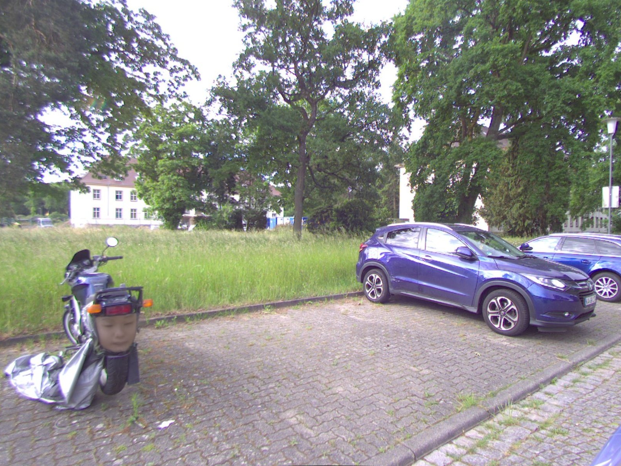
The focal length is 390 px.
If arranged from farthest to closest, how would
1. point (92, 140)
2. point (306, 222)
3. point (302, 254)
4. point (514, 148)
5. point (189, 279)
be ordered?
point (514, 148), point (306, 222), point (92, 140), point (302, 254), point (189, 279)

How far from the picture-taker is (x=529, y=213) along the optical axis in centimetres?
3988

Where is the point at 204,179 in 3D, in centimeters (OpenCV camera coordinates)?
(-1319, -639, 4874)

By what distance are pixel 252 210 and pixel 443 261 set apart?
41184 mm

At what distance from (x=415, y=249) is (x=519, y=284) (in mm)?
1905

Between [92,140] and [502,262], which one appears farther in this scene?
[92,140]

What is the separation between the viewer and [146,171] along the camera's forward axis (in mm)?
47975

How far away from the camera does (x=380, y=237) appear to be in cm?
763

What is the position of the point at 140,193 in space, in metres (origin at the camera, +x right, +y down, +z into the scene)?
(-21.32, -4.73, 49.41)

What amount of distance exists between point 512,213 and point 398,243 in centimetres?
3956

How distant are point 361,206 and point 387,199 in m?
37.2

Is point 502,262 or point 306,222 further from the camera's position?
point 306,222

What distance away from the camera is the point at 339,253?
9687 mm

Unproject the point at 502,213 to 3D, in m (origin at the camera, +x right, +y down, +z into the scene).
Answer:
(21.74, -2.08, 42.61)

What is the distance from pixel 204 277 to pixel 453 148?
22.2 m

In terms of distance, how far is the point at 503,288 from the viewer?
558 cm

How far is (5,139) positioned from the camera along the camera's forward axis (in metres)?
16.7

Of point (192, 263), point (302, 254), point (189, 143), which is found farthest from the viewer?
point (189, 143)

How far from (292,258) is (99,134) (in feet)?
72.3

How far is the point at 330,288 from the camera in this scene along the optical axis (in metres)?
8.23

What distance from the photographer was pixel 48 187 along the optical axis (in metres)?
22.3

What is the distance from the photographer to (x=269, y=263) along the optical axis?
8124 millimetres

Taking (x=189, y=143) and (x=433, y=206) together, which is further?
(x=189, y=143)
